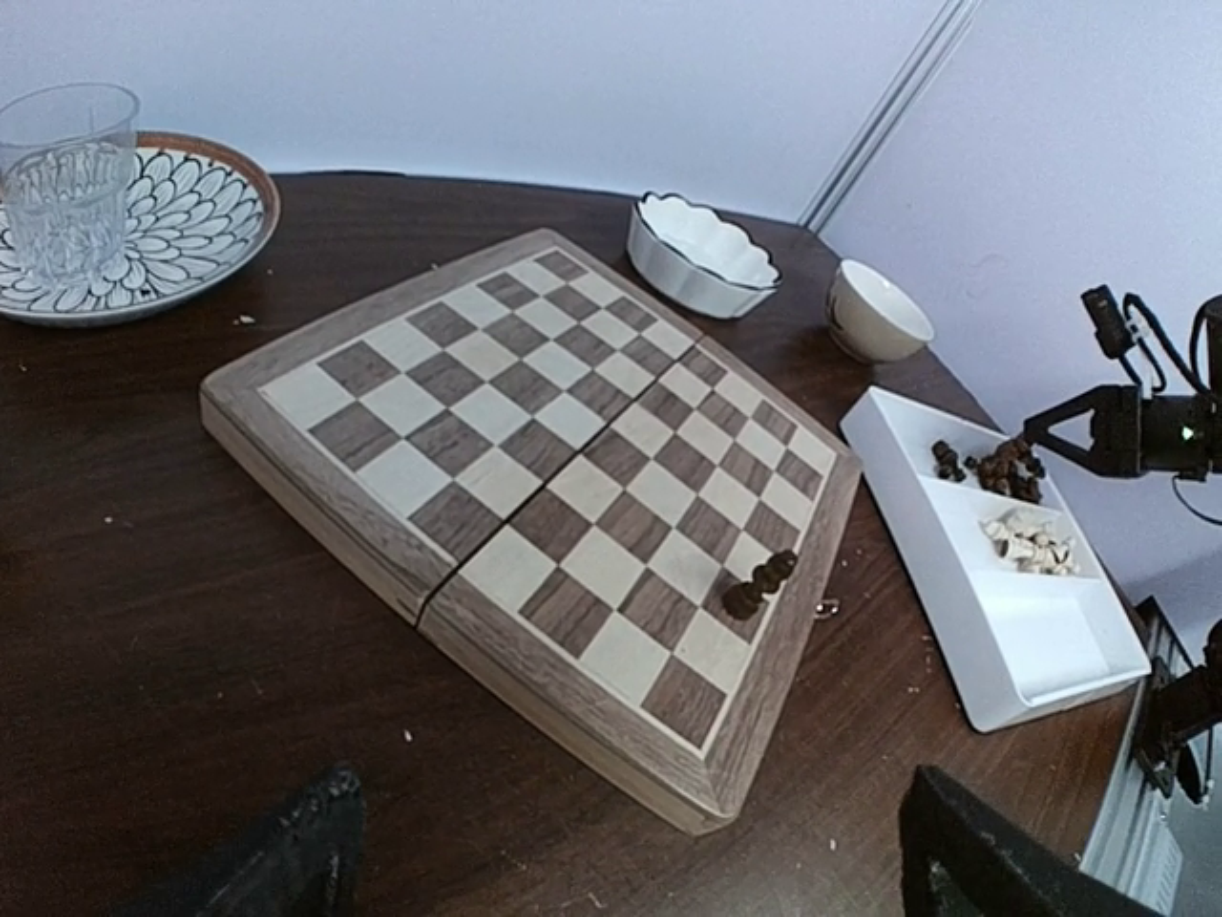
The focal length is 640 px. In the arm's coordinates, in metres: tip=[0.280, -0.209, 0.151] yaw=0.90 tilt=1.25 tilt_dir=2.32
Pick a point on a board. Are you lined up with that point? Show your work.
Board: pixel (527, 453)
Spot straight below the gripper: (465, 898)
Offset right in the image ≈ -0.008 m (measured in the arm's xy plane; from this camera angle, the point appears right of the landing spot)
Offset up in the image ≈ 0.188 m
Image right, in the arm's axes = (cos(yaw), sin(yaw)) = (cos(0.90), sin(0.90)) = (0.622, 0.783)
Image up, in the arm's axes = (-sin(yaw), cos(yaw)) = (-0.783, 0.622)
Move = offset right × image right + offset up × image up = -0.008 × (0.622, 0.783) + 0.188 × (-0.783, 0.622) = (-0.152, 0.111) m
New position = tip + move = (0.280, -0.209) + (-0.152, 0.111) = (0.128, -0.098) m
Distance to move = √((-0.152)² + 0.111²) = 0.188 m
Lined up (within 0.02 m)? 0.188 ≥ 0.02, so no
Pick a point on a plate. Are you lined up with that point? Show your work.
Plate: pixel (201, 201)
Spot straight below the gripper: (465, 898)
Offset right in the image ≈ -0.256 m
Offset up in the image ≈ 0.321 m
Image right, in the arm's axes = (cos(yaw), sin(yaw)) = (cos(0.90), sin(0.90)) = (0.622, 0.783)
Image up, in the arm's axes = (-sin(yaw), cos(yaw)) = (-0.783, 0.622)
Move = offset right × image right + offset up × image up = -0.256 × (0.622, 0.783) + 0.321 × (-0.783, 0.622) = (-0.411, -0.001) m
New position = tip + move = (0.280, -0.209) + (-0.411, -0.001) = (-0.131, -0.210) m
Distance to move = √((-0.411)² + (-0.001)²) = 0.411 m
Lined up (within 0.02 m)? 0.411 ≥ 0.02, so no
